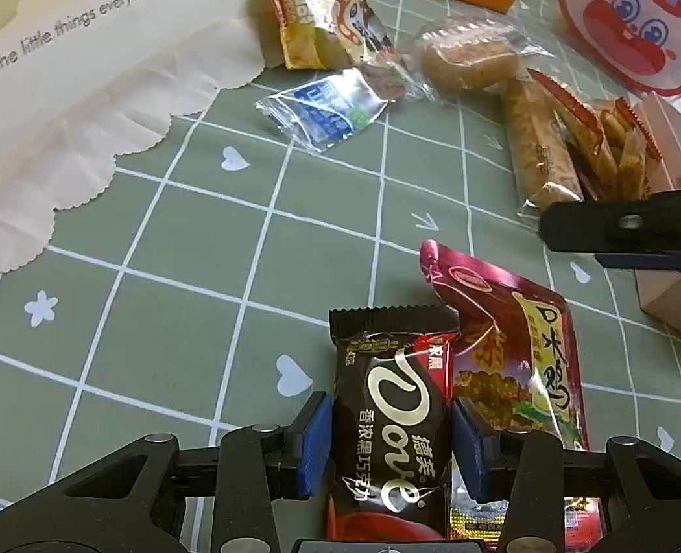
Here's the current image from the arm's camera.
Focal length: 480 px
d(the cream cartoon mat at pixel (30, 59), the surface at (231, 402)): 0.166m
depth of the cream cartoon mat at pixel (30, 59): 0.160m
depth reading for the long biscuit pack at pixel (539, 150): 0.270m
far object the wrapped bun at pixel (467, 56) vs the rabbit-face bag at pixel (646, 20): The rabbit-face bag
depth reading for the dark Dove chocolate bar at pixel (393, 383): 0.144m
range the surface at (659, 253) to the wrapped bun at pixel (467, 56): 0.242m
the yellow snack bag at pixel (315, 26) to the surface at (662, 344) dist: 0.291m
